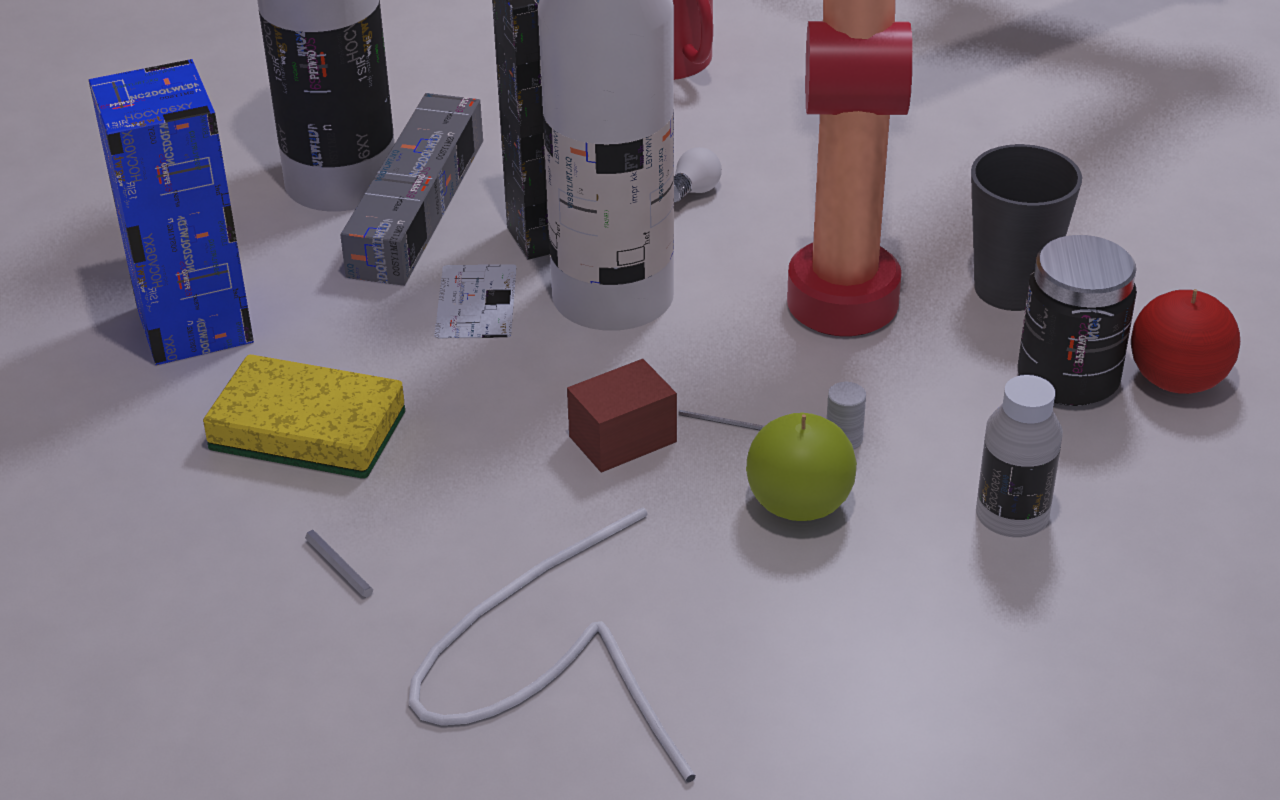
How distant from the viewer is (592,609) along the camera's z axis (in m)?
1.239

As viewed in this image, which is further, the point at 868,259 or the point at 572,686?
the point at 868,259

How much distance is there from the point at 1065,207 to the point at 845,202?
0.153 m

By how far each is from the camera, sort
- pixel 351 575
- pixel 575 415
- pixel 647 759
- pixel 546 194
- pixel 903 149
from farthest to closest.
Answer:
pixel 903 149 → pixel 546 194 → pixel 575 415 → pixel 351 575 → pixel 647 759

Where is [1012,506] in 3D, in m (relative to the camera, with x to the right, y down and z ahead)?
(0.229, 0.066, 1.266)

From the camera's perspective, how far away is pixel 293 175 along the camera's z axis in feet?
5.115

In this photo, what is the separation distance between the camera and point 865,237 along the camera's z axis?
1403 mm

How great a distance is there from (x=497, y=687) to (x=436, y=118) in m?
0.559

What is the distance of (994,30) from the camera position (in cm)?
176.3

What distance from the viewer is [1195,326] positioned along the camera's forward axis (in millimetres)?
1345

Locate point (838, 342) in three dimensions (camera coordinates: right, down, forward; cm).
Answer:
(13.9, -4.0, 143.5)

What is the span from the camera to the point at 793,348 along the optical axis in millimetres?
1430

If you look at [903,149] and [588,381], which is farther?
[903,149]

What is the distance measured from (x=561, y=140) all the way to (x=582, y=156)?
1.8 cm

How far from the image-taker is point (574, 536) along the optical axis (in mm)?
1288

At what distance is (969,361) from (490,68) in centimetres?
53.2

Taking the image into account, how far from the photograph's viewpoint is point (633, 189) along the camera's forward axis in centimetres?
137.5

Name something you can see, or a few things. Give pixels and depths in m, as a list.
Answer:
- cylinder (848, 410): 1.324 m
- sponge (305, 416): 1.338 m
